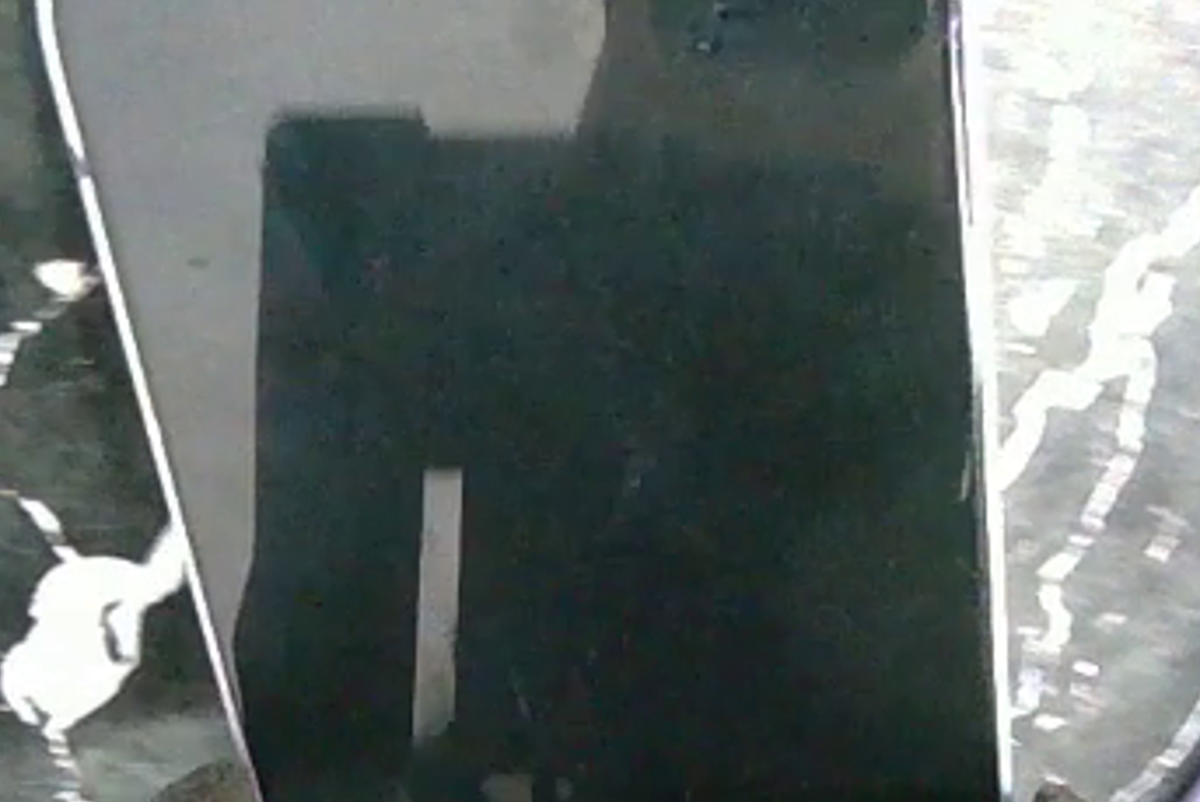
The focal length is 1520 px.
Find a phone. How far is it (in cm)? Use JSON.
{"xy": [505, 57], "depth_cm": 11.8}
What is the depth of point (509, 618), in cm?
13.3
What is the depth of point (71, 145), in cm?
12.3
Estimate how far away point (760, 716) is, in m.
0.136
